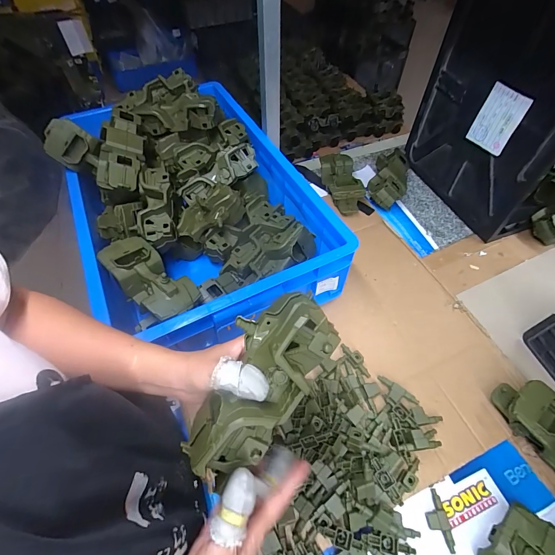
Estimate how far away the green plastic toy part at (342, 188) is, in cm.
75.9
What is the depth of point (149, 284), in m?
0.47
